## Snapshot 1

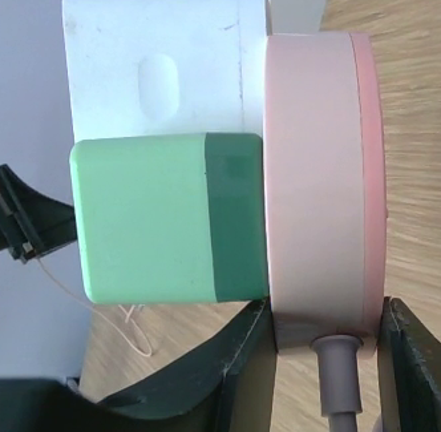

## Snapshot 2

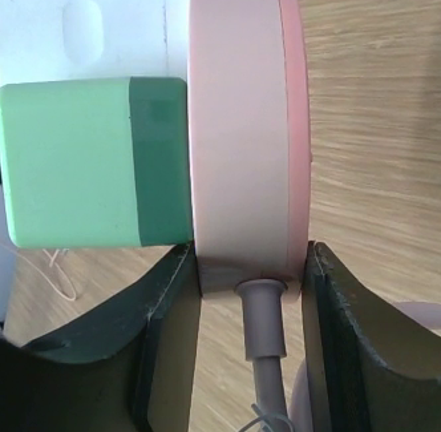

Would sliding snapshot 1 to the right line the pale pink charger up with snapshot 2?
No

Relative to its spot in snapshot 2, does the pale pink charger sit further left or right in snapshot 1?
Right

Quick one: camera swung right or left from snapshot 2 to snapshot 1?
Left

